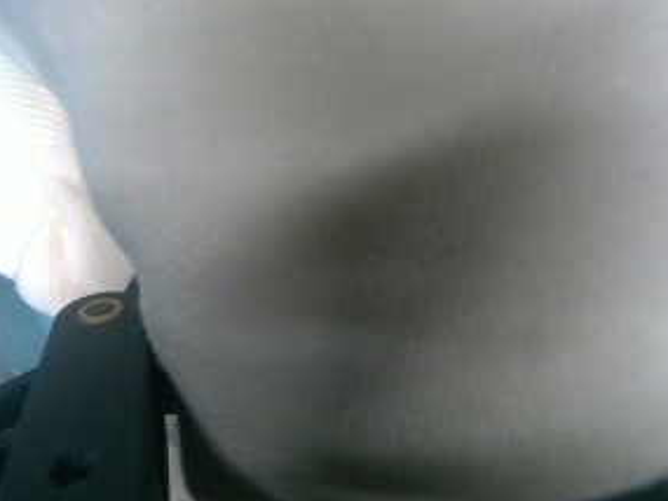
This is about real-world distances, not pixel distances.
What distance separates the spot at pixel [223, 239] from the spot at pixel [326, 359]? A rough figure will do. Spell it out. Two centimetres
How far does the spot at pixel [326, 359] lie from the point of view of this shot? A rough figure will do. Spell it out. Six centimetres
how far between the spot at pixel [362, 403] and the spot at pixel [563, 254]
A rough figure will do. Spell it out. Three centimetres
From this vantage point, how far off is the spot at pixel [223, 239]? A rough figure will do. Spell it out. Six centimetres
